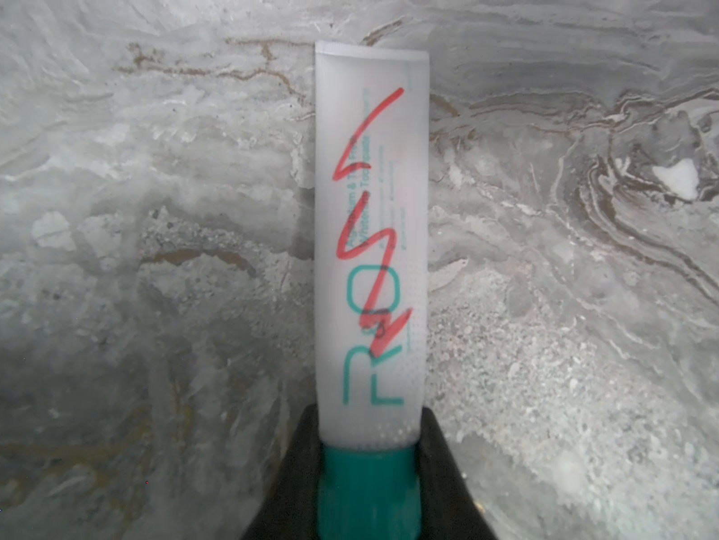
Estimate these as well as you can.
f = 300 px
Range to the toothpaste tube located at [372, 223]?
approximately 3.9 in
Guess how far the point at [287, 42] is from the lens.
approximately 5.1 in
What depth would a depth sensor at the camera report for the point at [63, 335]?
approximately 4.1 in
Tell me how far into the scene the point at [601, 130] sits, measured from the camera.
approximately 5.0 in
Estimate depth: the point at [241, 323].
approximately 4.2 in
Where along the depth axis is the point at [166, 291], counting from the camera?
approximately 4.3 in
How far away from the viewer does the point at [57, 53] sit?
approximately 4.9 in
